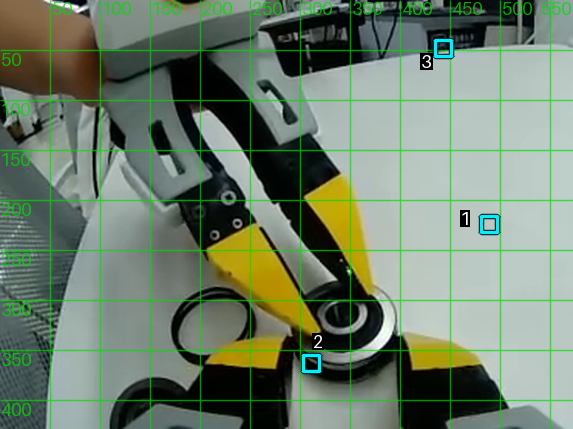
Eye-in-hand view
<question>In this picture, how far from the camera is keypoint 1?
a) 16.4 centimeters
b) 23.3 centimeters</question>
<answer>a</answer>
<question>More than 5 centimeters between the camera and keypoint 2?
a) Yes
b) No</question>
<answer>a</answer>
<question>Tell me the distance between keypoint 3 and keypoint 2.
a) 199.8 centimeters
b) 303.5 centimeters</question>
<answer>a</answer>
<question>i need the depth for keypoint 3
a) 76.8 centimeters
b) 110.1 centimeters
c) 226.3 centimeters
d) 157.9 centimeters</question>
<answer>d</answer>
